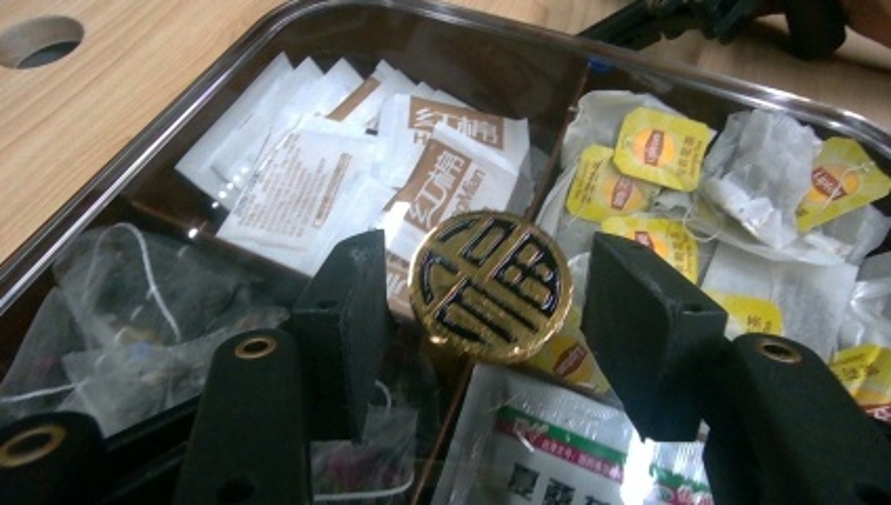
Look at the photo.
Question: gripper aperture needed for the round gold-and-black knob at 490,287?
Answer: 1.2 inches wide.

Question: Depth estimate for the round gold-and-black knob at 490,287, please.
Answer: Looks like 3.5 inches.

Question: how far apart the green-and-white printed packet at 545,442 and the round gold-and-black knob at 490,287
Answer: About 2.0 inches apart.

